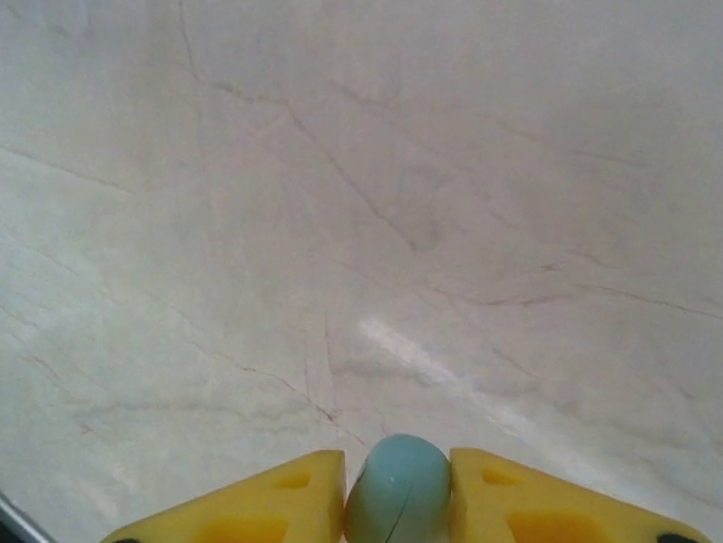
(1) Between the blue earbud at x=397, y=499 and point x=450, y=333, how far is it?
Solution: 3.6 inches
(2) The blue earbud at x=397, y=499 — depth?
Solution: 3.2 inches
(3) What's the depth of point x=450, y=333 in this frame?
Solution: 6.6 inches
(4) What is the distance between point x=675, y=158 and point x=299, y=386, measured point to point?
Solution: 5.2 inches
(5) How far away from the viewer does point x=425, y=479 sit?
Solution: 3.2 inches
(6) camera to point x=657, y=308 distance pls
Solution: 5.6 inches
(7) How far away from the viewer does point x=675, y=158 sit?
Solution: 5.3 inches
